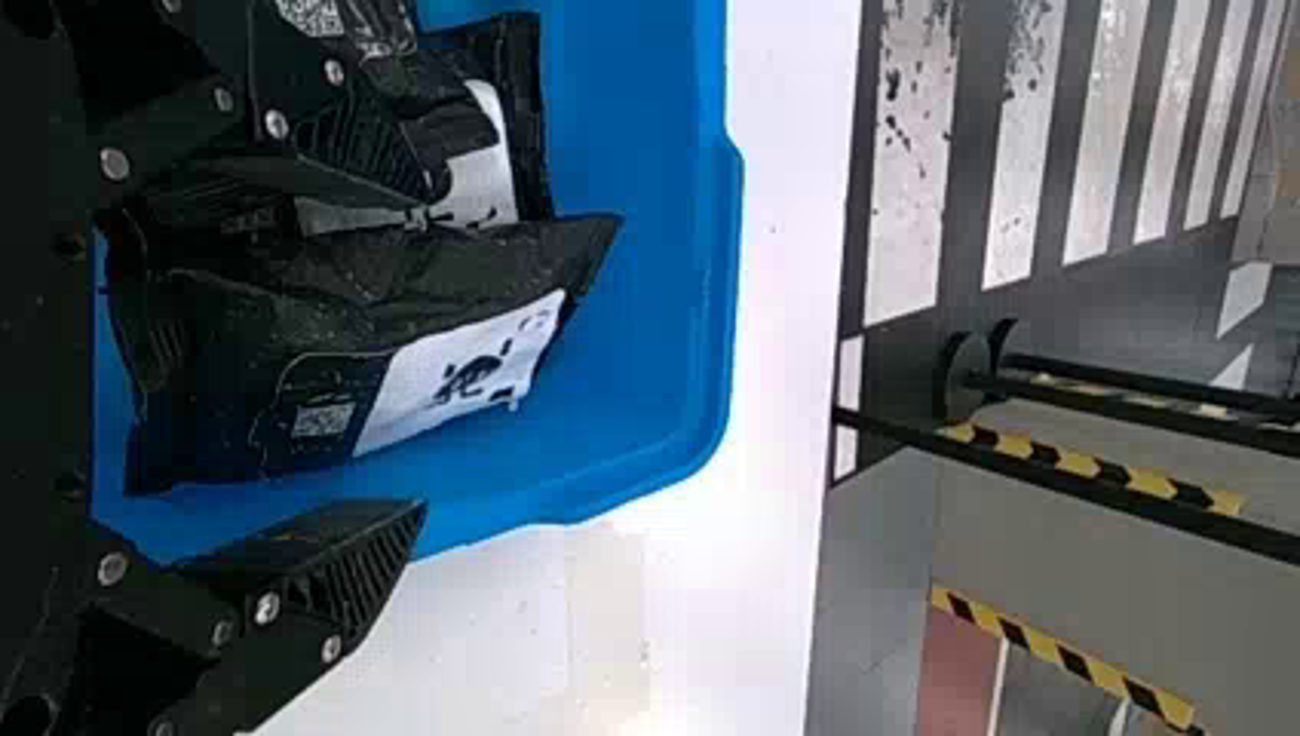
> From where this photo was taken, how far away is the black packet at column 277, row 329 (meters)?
0.147
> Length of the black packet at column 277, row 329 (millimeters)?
116
